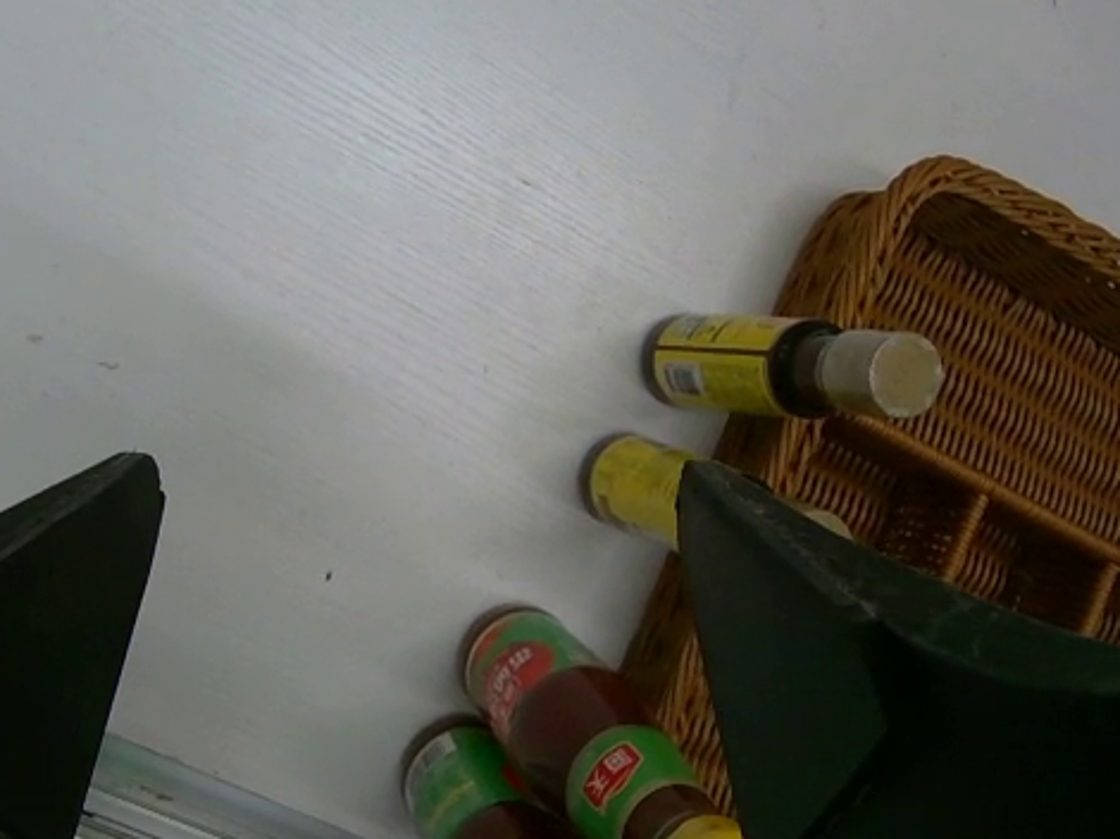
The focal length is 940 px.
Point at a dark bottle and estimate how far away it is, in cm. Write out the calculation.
Pixel: (599, 763)
Edge pixels: (566, 816), (665, 737)
Apparent size = sqrt((665 - 566)^2 + (816 - 737)^2) = 127 px
Actual size: about 4.0 cm
Depth = focal length * actual size / apparent size = 940 * 4.0 / 127 = 29.6 cm
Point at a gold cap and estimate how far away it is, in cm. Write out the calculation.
Pixel: (875, 375)
Edge pixels: (878, 415), (883, 331)
Apparent size = sqrt((883 - 878)^2 + (415 - 331)^2) = 84 px
Actual size: about 2.6 cm
Depth = focal length * actual size / apparent size = 940 * 2.6 / 84 = 29.1 cm
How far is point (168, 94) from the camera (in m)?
0.384
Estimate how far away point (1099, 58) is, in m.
0.488
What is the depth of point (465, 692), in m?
0.424
